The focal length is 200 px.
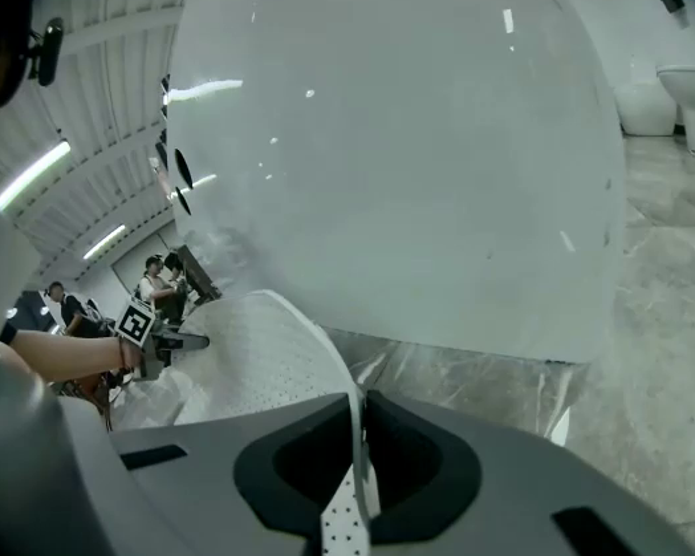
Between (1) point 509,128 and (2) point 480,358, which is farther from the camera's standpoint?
(2) point 480,358

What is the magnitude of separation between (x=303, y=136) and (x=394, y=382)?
10.20 inches

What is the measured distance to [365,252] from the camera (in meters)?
0.194

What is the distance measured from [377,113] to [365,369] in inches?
10.19

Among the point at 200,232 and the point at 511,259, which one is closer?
the point at 511,259

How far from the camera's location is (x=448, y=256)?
140 mm

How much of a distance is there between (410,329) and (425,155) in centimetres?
17.8

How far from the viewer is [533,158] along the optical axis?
0.233 feet

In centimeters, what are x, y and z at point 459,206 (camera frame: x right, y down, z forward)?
(7.1, -4.7, 11.4)

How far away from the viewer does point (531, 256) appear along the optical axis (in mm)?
98

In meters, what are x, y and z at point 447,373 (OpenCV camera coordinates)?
(0.101, 0.097, 0.176)

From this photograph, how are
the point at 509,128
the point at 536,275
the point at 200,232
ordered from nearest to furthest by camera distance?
1. the point at 509,128
2. the point at 536,275
3. the point at 200,232

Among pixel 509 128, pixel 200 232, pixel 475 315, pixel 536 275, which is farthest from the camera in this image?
pixel 200 232

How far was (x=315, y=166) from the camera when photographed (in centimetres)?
16.8

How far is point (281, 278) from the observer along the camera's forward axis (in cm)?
36.8

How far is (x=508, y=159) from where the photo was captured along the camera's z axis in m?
0.081

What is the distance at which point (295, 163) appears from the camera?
180 mm

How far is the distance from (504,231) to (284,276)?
0.328 meters

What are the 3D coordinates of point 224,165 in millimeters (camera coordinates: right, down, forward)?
(-183, -168, 260)

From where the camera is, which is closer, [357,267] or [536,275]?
[536,275]

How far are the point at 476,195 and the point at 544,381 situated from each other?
164 mm

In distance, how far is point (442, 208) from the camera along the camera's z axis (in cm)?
12.3

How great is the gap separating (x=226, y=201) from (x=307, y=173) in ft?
0.774
